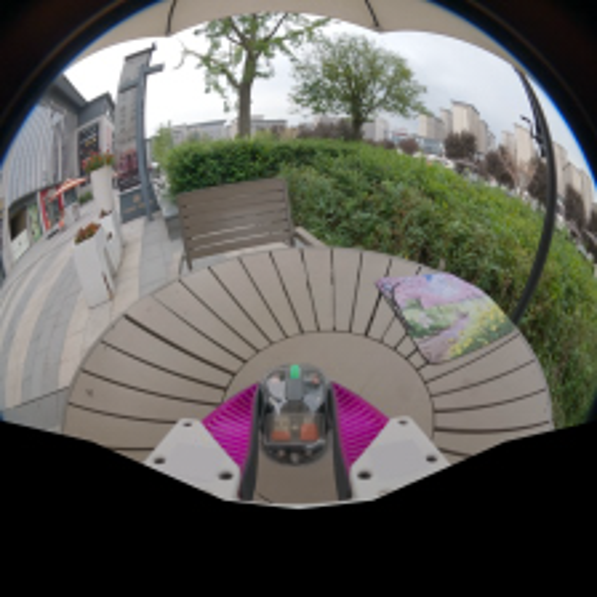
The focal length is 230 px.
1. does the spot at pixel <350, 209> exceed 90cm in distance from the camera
yes
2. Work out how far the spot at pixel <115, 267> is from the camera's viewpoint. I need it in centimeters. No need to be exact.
about 211cm
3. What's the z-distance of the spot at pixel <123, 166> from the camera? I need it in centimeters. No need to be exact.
about 323cm
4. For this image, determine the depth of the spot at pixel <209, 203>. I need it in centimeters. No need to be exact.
about 88cm
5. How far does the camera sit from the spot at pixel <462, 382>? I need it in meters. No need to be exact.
about 0.25m
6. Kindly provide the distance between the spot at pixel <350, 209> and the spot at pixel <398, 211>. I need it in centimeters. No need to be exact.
about 57cm
